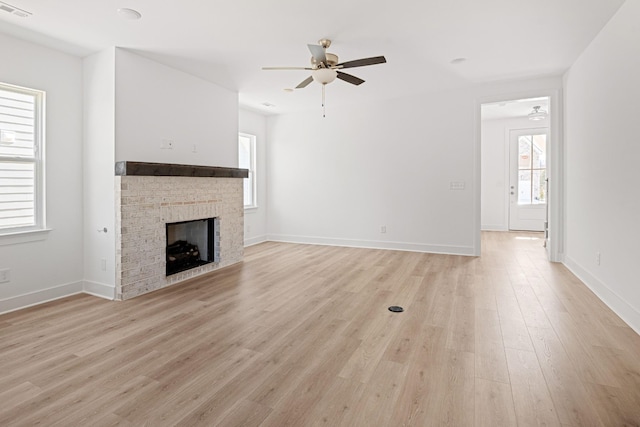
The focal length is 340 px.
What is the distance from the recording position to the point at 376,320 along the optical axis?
295 cm

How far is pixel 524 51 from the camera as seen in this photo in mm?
4012

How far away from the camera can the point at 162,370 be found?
7.09 ft

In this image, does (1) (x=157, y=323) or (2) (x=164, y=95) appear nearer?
(1) (x=157, y=323)

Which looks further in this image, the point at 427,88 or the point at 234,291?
the point at 427,88

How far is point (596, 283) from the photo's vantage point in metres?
3.59

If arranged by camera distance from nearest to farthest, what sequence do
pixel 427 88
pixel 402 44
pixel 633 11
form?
pixel 633 11
pixel 402 44
pixel 427 88

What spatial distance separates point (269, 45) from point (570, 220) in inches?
178

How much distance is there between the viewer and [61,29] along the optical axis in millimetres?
3240

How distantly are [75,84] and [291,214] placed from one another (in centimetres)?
431

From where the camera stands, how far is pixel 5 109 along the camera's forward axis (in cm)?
330

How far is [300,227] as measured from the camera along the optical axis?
23.5 feet

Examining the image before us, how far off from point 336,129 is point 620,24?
4388 mm

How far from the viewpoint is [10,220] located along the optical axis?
132 inches

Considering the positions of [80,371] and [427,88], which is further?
[427,88]

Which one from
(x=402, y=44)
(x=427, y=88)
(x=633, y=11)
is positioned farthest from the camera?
(x=427, y=88)

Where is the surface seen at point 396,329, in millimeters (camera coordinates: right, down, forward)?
(623, 945, 2760)

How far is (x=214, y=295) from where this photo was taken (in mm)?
3701

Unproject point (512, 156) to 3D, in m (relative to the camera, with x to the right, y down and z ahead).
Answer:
(4.89, -1.45, 8.60)

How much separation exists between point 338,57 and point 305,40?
2.05 feet

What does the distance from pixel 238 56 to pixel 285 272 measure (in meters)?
2.80

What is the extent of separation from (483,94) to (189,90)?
4452 mm

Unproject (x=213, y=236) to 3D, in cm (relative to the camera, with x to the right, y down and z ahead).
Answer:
(-155, 34, 494)
